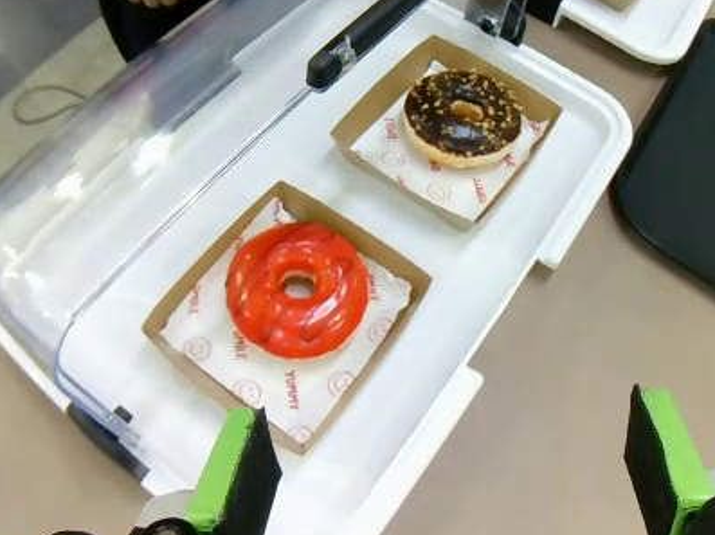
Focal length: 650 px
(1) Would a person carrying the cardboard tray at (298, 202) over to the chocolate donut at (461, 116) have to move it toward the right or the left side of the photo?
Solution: Right.
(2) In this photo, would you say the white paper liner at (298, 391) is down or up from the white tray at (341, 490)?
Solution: Up.
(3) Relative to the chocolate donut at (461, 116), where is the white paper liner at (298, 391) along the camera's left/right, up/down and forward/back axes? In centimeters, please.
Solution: 11.4 centimeters to the left, 19.1 centimeters down, 10.2 centimeters back.
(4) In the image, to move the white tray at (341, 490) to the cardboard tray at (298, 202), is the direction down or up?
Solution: Up.
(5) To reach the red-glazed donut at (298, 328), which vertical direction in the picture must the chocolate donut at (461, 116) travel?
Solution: Down.
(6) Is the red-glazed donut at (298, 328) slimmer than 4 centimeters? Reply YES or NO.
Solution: NO.
